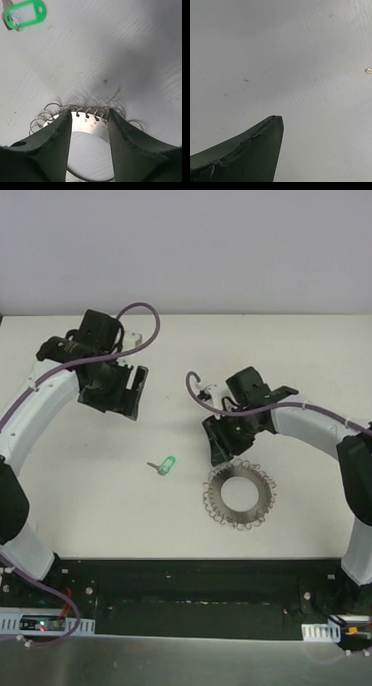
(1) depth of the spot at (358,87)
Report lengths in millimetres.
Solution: 294
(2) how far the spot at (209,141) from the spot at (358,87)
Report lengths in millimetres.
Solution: 235
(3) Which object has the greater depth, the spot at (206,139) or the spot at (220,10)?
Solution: spot at (206,139)
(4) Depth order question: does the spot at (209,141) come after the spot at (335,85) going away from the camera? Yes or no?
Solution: Yes
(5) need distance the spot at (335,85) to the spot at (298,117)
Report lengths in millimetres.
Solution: 73
